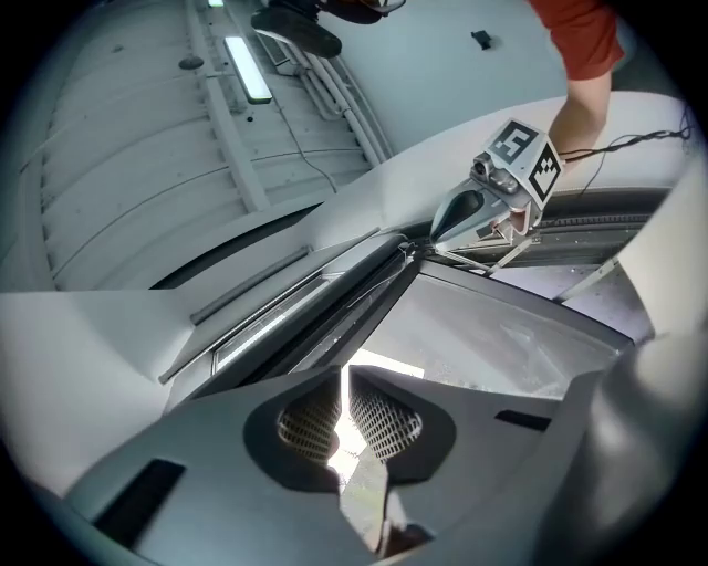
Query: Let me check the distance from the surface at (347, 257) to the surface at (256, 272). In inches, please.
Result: 20.7 inches.
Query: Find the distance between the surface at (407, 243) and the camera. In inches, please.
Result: 19.4 inches.
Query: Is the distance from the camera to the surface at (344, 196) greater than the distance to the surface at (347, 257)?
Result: No.
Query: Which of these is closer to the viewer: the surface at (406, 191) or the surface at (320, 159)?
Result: The surface at (406, 191).
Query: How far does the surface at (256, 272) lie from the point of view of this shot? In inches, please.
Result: 34.1 inches.
